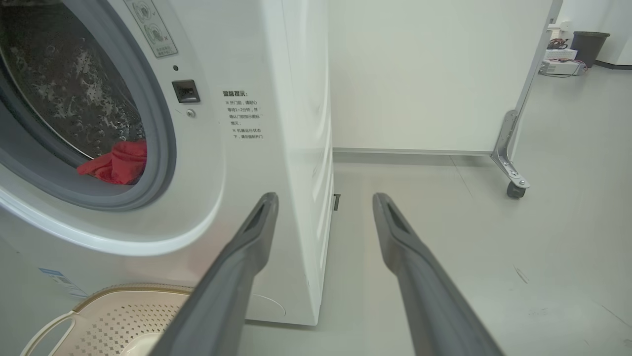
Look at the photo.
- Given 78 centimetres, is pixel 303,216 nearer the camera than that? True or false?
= true
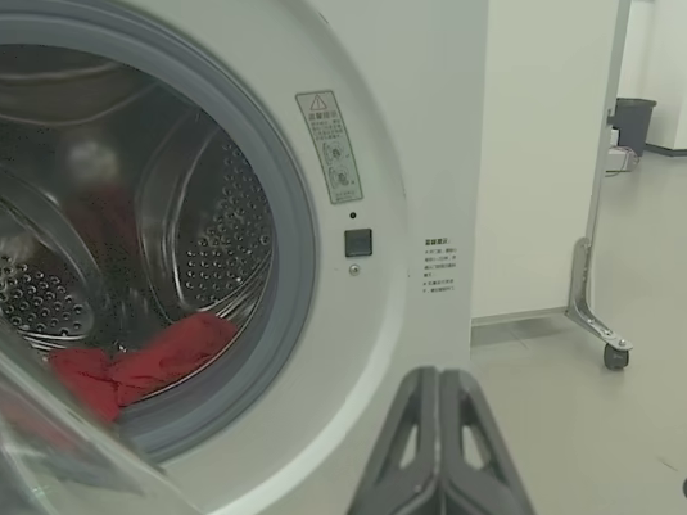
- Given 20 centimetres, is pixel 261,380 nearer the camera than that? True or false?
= false
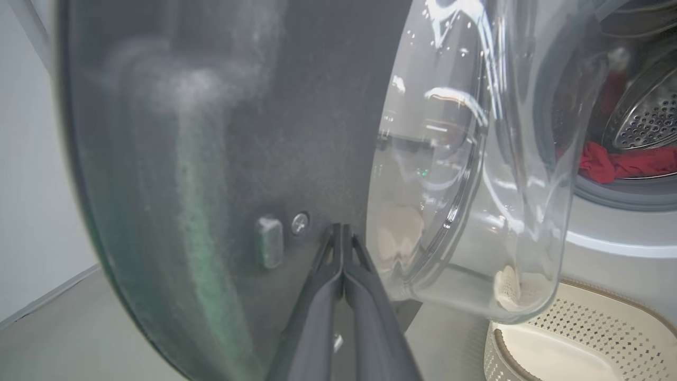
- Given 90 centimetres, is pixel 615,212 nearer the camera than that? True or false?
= true
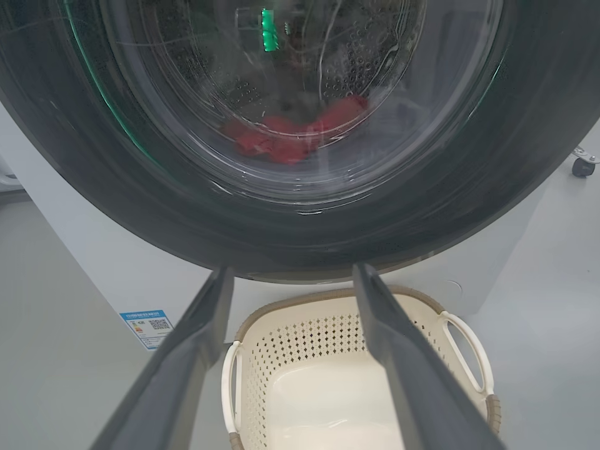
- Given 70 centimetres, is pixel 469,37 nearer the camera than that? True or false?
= true
